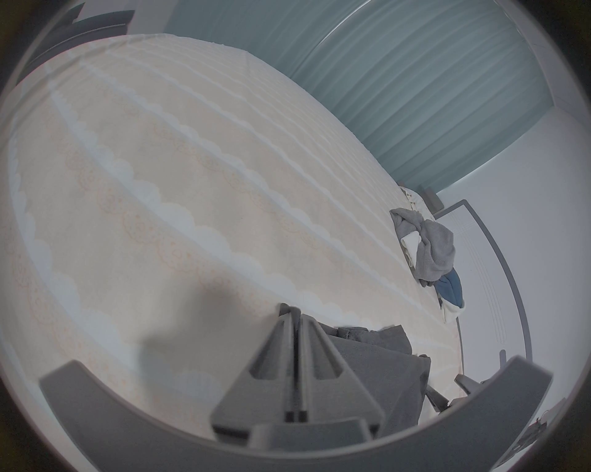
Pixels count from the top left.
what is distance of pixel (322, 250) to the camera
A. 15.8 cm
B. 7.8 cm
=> A
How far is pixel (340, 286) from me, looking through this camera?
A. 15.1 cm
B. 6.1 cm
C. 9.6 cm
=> A
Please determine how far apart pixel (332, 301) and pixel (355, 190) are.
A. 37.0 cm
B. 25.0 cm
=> B
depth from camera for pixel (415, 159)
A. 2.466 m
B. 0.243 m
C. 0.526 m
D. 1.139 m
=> D
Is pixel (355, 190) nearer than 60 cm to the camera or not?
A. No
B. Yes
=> B
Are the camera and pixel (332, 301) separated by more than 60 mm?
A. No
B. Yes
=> B
